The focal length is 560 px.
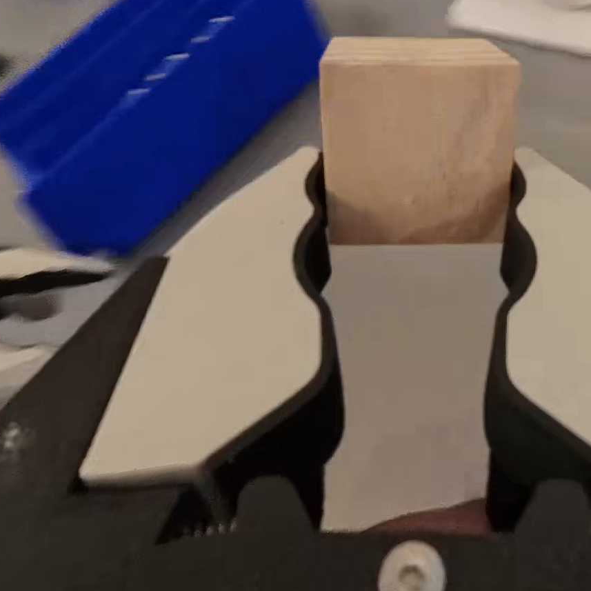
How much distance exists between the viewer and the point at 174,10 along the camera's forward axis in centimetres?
60.5

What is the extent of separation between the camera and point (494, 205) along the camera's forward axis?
11.1 centimetres

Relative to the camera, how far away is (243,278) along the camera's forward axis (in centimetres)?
9.2

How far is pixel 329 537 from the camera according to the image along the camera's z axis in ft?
0.19

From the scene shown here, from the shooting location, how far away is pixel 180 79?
449 millimetres

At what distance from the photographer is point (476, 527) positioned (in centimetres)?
27.3

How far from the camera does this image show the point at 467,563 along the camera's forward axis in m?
0.05
